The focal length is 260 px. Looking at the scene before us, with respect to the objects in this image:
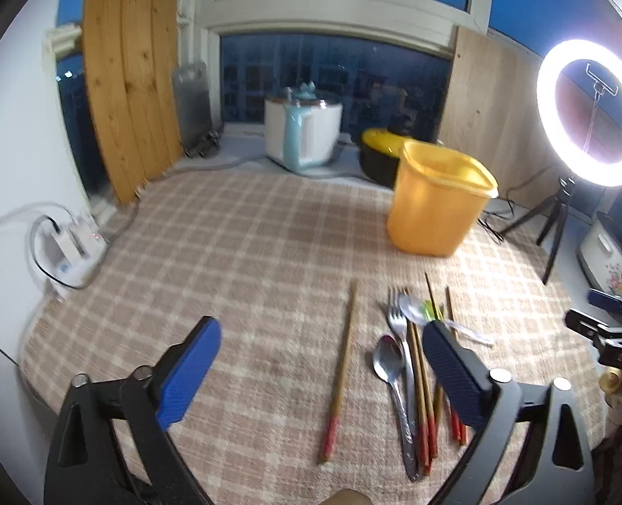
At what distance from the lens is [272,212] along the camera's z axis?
0.41 metres

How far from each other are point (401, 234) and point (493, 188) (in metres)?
0.15

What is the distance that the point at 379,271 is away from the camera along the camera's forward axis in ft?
1.12

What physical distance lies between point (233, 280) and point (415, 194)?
255 millimetres

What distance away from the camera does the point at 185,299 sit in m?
0.28

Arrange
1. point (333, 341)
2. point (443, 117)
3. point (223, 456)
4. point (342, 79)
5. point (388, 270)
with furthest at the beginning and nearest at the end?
point (342, 79)
point (443, 117)
point (388, 270)
point (333, 341)
point (223, 456)

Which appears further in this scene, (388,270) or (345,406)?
(388,270)

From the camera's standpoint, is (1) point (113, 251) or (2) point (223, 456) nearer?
(2) point (223, 456)

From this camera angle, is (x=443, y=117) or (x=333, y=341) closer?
(x=333, y=341)

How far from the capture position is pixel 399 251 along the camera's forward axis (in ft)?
1.22

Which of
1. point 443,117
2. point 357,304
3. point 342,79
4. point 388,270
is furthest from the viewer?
point 342,79

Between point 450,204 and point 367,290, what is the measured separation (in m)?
0.16

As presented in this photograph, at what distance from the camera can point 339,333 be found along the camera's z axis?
0.27m

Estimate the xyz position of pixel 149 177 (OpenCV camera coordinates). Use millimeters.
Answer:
(-352, -160, 457)

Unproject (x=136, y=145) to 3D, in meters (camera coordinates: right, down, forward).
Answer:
(-0.352, -0.213, 0.390)

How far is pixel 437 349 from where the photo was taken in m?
0.09

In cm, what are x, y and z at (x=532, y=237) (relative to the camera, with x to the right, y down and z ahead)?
(53.2, -3.5, 44.3)

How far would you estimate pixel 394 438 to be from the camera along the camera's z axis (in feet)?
0.62

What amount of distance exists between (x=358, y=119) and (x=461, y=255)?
1.529 feet

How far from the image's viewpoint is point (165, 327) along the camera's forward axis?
0.830 feet

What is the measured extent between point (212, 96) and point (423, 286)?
71.3cm

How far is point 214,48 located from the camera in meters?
0.49

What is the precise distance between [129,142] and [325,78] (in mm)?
500
